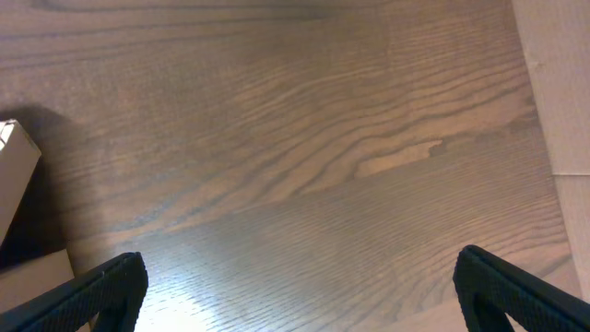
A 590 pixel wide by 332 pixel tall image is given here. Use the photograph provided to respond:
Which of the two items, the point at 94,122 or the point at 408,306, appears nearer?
the point at 94,122

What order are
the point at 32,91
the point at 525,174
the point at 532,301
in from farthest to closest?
the point at 525,174
the point at 32,91
the point at 532,301

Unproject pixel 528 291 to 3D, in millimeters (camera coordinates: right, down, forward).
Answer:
(51, 27, 64)

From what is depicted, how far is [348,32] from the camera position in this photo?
14.01 inches

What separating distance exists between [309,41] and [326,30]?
26 millimetres

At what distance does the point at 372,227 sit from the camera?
35.5 centimetres

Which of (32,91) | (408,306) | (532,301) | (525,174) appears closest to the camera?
(532,301)

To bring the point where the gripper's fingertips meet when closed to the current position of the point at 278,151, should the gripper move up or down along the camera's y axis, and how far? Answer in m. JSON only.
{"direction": "up", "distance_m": 0.049}

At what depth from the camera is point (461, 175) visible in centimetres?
38.0

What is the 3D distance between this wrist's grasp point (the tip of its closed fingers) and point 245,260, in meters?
0.25

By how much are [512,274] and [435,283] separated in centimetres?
34.6

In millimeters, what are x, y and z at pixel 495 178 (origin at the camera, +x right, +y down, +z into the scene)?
(267, 18, 390)

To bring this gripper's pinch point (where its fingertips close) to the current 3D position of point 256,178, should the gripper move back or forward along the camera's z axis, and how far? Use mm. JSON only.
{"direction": "forward", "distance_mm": 236}

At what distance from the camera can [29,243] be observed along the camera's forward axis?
0.946 feet

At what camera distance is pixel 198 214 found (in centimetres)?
31.9

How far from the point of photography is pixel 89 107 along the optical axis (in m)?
0.30

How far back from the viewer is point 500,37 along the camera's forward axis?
0.40m

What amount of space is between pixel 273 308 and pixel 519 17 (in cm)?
49.0

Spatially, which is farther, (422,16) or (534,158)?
(534,158)

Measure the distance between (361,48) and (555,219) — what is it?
354 mm

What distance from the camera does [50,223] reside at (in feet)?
0.96

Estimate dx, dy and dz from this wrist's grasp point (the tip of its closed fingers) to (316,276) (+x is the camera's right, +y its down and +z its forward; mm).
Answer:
(28, 92, 246)

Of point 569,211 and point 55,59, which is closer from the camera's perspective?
point 55,59

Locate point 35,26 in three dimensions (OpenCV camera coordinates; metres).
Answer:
(-0.254, -0.137, 0.294)

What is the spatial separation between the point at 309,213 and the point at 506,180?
0.892 feet

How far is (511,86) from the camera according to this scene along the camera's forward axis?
39.8 cm

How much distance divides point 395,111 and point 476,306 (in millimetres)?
312
